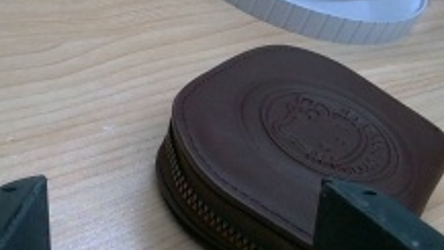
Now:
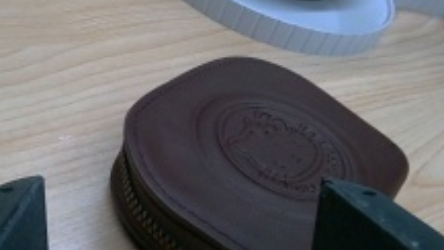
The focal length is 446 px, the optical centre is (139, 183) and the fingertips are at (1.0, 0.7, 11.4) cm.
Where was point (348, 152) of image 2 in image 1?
[392, 136]
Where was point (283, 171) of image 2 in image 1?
[329, 153]
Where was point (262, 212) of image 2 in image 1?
[312, 192]
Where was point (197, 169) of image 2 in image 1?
[245, 152]
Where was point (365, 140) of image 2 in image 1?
[408, 124]
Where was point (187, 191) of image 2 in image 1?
[237, 173]
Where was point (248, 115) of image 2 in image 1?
[291, 101]
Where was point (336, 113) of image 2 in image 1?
[377, 99]
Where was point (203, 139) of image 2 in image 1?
[248, 124]
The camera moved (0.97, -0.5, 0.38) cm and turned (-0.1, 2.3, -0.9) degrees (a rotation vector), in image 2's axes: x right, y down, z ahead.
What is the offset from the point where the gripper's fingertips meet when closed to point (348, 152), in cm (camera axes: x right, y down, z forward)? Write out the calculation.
Match in image 1: (392, 136)
Lens distortion: small
With the camera's turn undone = (392, 136) rotated by (0.1, -2.3, 0.9) degrees = (370, 140)
Disparity in x = 370 − 348 = 22 px
Pixels from centre = 370 − 139 = 231 px
Depth = (focal length × move right − pixels from centre × move ahead) ÷ disparity = (446 × 0.97 − 231 × 0.38) ÷ 22 = (432.62 − 87.78) ÷ 22 = 344.84 ÷ 22 = 15.7 cm
Right of the camera = (x − centre x) × depth ÷ focal length = (348 − 139) × 15.7 ÷ 446 = 7.4 cm
Down from the camera = (y − centre y) × depth ÷ focal length = (152 − 183) × 15.7 ÷ 446 = -1.1 cm
Offset = (right, down, depth) − fingertips = (7.4, -1.1, 15.7) − (1.0, 0.7, 11.4) = (6.4, -1.8, 4.3) cm
Would the fingertips close on that exact spot? no
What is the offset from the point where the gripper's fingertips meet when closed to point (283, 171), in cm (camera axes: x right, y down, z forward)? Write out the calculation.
Match in image 1: (329, 153)
Lens distortion: small
With the camera's turn undone = (329, 153) rotated by (0.1, -2.3, 0.9) degrees = (309, 156)
Disparity in x = 309 − 283 = 26 px
Pixels from centre = 309 − 139 = 170 px
Depth = (focal length × move right − pixels from centre × move ahead) ÷ disparity = (446 × 0.97 − 170 × 0.38) ÷ 26 = (432.62 − 64.6) ÷ 26 = 368.02 ÷ 26 = 14.2 cm
Right of the camera = (x − centre x) × depth ÷ focal length = (283 − 139) × 14.2 ÷ 446 = 4.6 cm
Down from the camera = (y − centre y) × depth ÷ focal length = (171 − 183) × 14.2 ÷ 446 = -0.4 cm
Offset = (right, down, depth) − fingertips = (4.6, -0.4, 14.2) − (1.0, 0.7, 11.4) = (3.6, -1.1, 2.8) cm
Would the fingertips close on that exact spot? no
